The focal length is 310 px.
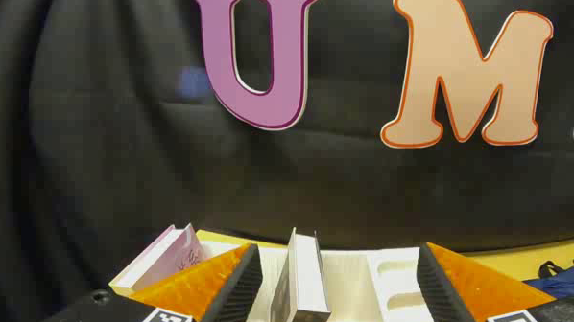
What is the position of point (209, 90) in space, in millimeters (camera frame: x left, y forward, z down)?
(153, 568, -149)

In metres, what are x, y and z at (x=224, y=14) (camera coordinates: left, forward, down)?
(0.128, 0.499, -0.297)

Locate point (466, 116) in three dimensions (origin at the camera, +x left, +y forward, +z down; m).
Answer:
(-0.329, 0.489, -0.086)

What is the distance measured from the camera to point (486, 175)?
539 mm

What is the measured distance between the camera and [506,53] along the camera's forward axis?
1.396 ft

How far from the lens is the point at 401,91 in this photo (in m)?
0.50

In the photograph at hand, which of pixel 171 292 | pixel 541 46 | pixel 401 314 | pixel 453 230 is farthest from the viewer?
pixel 453 230

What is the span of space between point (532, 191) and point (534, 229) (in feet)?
0.47

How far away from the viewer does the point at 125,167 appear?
599 millimetres

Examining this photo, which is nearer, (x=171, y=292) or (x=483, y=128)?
(x=171, y=292)

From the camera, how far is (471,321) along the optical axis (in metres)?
0.07

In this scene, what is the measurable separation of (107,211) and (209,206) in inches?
9.70

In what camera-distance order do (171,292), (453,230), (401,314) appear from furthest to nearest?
(453,230)
(401,314)
(171,292)

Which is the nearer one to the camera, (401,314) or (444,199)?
(401,314)

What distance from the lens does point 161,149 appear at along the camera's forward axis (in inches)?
24.53

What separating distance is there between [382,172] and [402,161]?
46 millimetres

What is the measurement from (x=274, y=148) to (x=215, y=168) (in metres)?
0.14

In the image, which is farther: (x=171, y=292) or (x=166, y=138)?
(x=166, y=138)

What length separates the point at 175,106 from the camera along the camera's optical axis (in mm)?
585

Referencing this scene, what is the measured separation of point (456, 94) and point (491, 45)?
12.9 cm

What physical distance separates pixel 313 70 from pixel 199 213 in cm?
44.4

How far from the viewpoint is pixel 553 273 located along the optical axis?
1.493 feet

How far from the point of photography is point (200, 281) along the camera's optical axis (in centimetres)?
11.5
